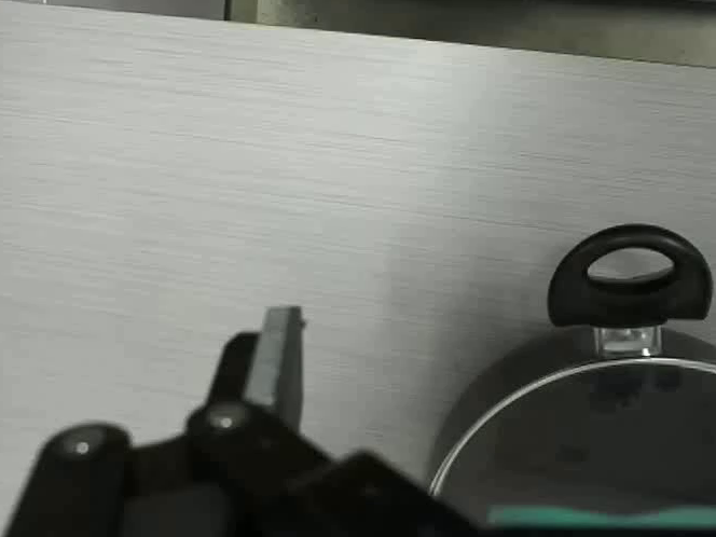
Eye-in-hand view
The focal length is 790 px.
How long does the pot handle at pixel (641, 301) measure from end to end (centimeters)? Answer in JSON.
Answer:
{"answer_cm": 8.3}
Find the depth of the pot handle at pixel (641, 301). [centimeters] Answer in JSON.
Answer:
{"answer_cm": 43.1}
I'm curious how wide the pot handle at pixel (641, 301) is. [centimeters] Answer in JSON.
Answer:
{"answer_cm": 5.6}
